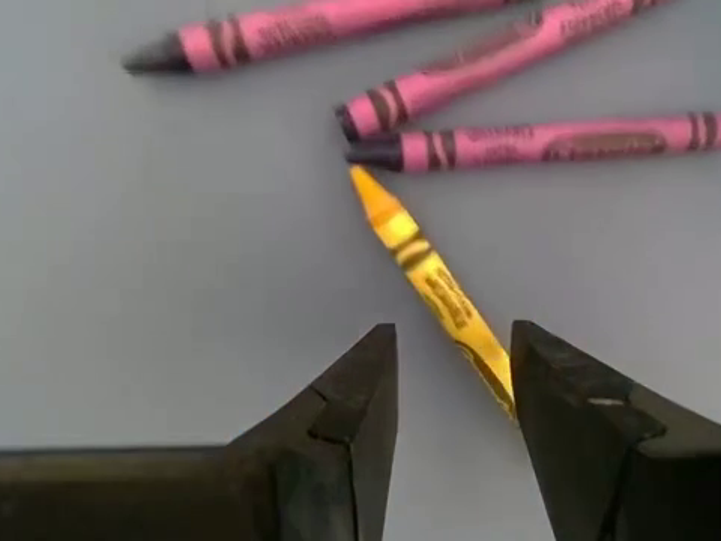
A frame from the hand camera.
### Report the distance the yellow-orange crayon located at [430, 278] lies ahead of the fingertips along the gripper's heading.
0.7 centimetres

